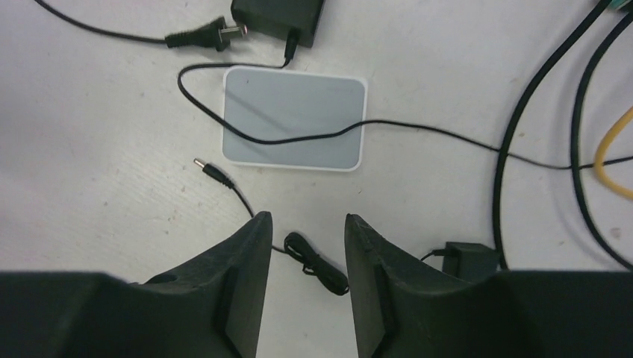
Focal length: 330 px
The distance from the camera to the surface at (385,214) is 26.8 centimetres.
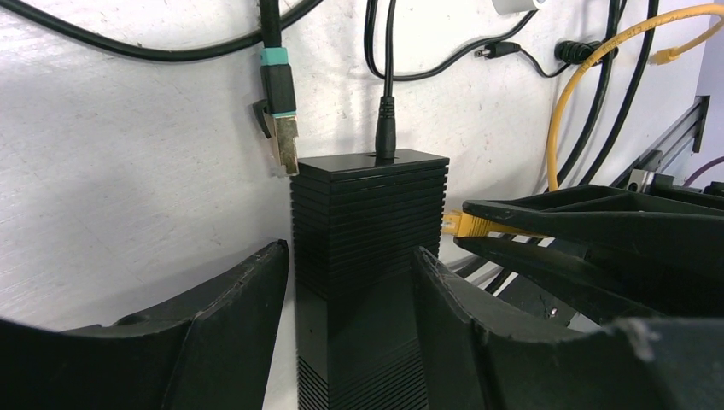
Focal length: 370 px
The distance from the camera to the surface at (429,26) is 17.6 centimetres.
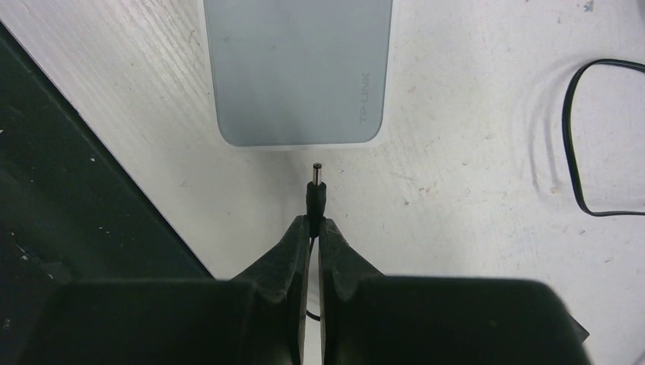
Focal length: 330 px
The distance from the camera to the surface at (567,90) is 16.2 centimetres.
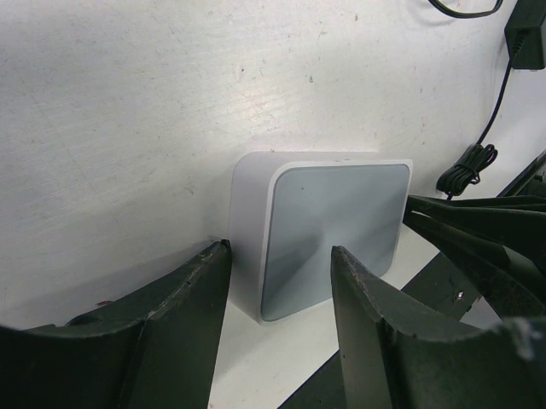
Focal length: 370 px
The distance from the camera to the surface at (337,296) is 11.8 centimetres.
